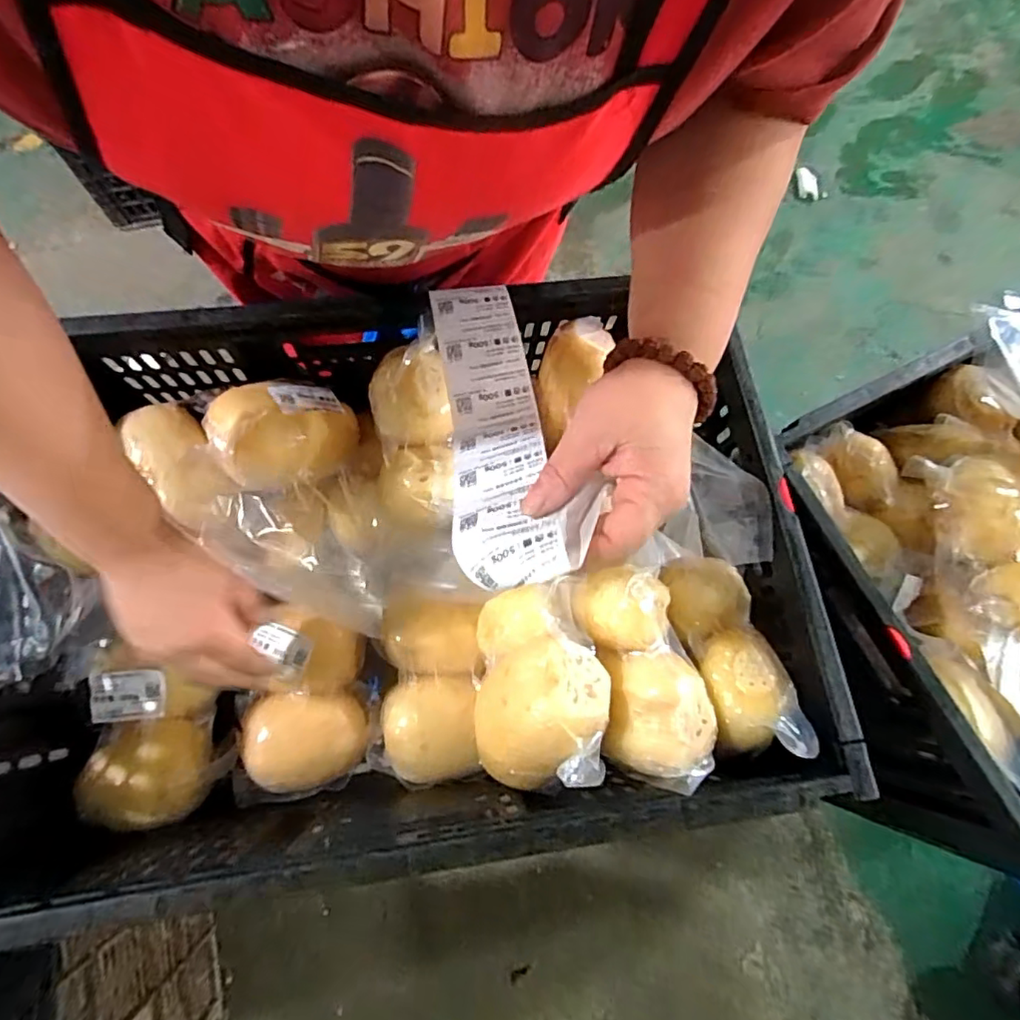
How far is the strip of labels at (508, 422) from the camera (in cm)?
37.7
